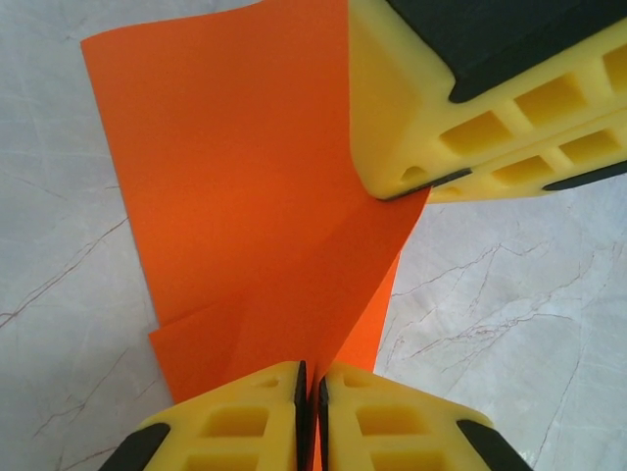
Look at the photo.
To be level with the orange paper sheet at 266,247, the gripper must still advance 5.0 cm.
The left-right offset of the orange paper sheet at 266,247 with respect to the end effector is 1.5 cm to the left.
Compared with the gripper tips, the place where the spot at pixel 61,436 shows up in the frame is lower.
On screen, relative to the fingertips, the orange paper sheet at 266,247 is higher.
